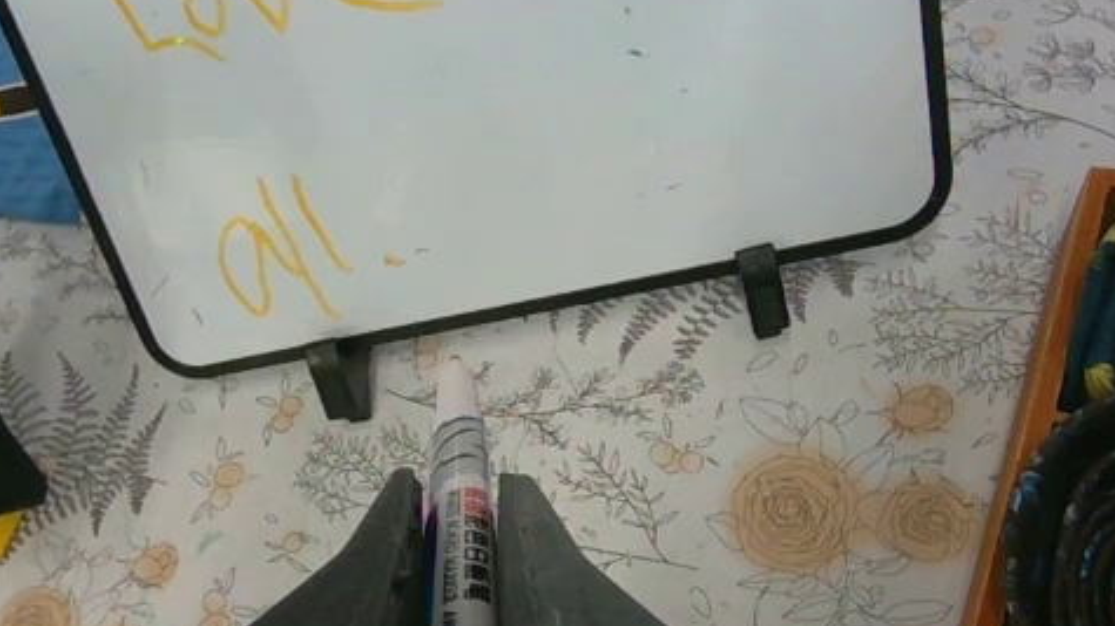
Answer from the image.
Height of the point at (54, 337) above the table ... 0 millimetres
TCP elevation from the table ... 202 millimetres
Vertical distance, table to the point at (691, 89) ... 81 millimetres
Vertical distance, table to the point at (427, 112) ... 89 millimetres
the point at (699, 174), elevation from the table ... 57 millimetres
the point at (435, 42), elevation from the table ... 107 millimetres
